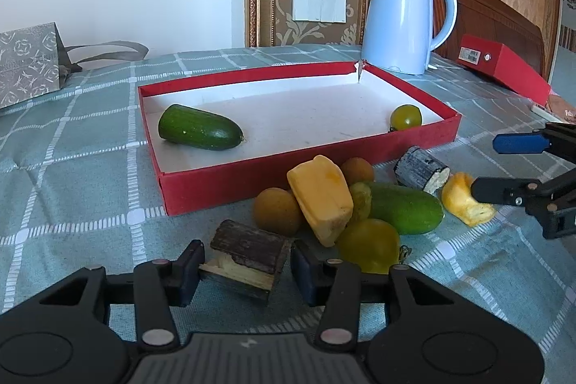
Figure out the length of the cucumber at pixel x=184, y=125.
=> 74 mm
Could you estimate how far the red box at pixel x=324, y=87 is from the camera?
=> 398 mm
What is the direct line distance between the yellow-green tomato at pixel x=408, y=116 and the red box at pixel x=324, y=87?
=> 150 mm
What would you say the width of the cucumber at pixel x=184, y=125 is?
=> 31 mm
